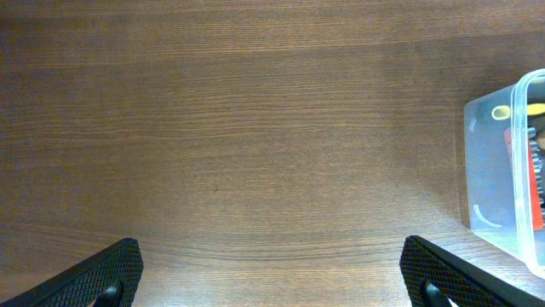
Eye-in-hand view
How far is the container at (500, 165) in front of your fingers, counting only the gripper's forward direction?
7.3 inches

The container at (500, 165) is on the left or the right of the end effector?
right

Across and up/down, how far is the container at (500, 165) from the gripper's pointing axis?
right: 9.5 inches, down: 2.6 inches

